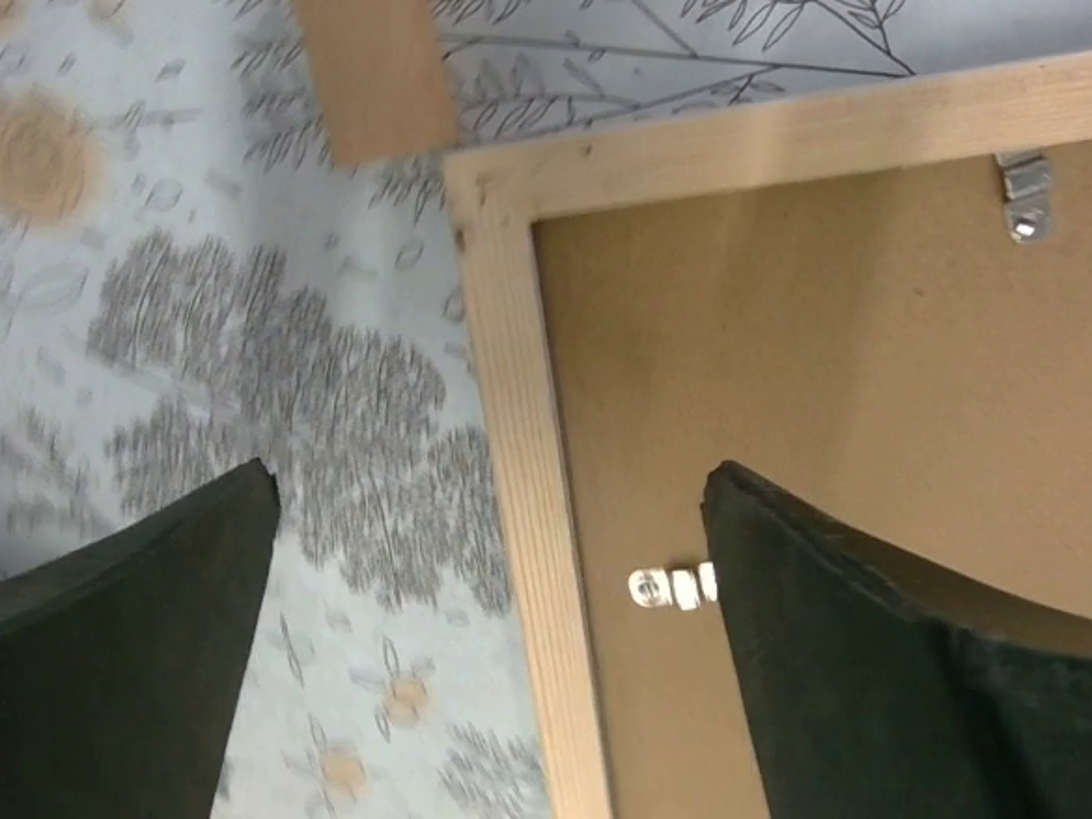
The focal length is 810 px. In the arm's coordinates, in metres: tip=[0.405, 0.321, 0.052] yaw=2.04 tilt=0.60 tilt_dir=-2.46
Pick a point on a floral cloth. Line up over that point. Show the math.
Floral cloth: at (62, 295)
Spot straight below the gripper: (504, 432)
Offset right in the image: about -0.113 m
Offset up in the image: about 0.023 m
Image right, in the arm's axes = (cos(yaw), sin(yaw)) = (cos(2.04), sin(2.04)) = (-0.452, 0.892)
Image up, in the arm's axes = (-sin(yaw), cos(yaw)) = (-0.892, -0.452)
Move = offset right * image right + offset up * image up = -0.113 * (-0.452, 0.892) + 0.023 * (-0.892, -0.452) = (0.031, -0.111) m
Target = tip + move = (0.405, 0.321) + (0.031, -0.111) = (0.436, 0.210) m
Distance to move = sqrt(0.031^2 + (-0.111)^2) = 0.115 m
Lined up before moving (within 0.02 m)? 0.115 >= 0.02, so no
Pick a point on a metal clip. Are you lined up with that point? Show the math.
Metal clip: at (1025, 166)
Spot straight below the gripper: (504, 432)
Offset right in the image: about 0.102 m
Offset up in the image: about 0.055 m
Image right, in the arm's axes = (cos(yaw), sin(yaw)) = (cos(2.04), sin(2.04)) = (-0.452, 0.892)
Image up, in the arm's axes = (-sin(yaw), cos(yaw)) = (-0.892, -0.452)
Move = offset right * image right + offset up * image up = 0.102 * (-0.452, 0.892) + 0.055 * (-0.892, -0.452) = (-0.095, 0.066) m
Target = tip + move = (0.405, 0.321) + (-0.095, 0.066) = (0.310, 0.387) m
Distance to move = sqrt((-0.095)^2 + 0.066^2) = 0.116 m
Lined up (within 0.02 m)? 0.116 >= 0.02, so no
